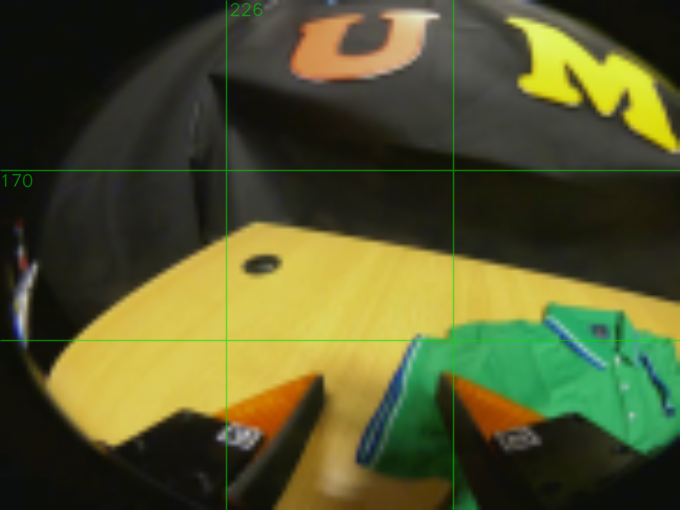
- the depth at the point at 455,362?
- The point at 455,362 sits about 14.9 centimeters away.
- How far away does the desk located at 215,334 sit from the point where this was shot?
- Roughly 19.9 centimeters.
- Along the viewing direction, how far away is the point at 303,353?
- The point at 303,353 sits about 18.2 centimeters away.
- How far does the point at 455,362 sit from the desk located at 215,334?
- I get 23.0 centimeters.
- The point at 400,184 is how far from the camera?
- Close to 35.6 centimeters.
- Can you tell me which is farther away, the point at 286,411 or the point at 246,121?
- I'd go with the point at 246,121.
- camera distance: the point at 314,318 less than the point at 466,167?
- yes
